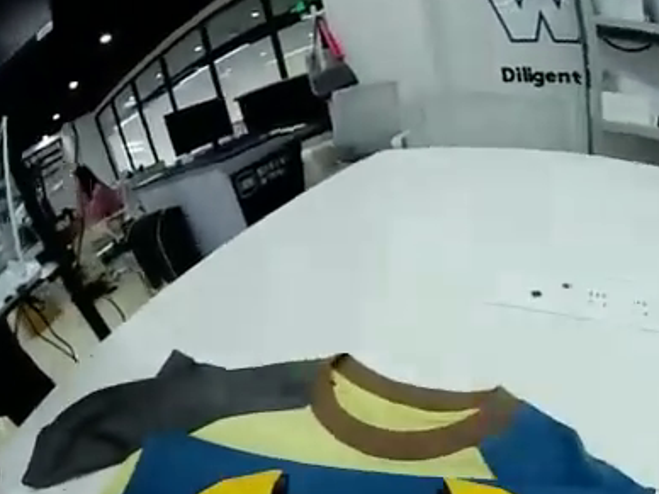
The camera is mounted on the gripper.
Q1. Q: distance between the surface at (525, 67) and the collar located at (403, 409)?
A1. 2.45 meters

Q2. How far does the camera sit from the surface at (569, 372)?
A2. 0.20 meters

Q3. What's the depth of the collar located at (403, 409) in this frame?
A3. 0.21 meters

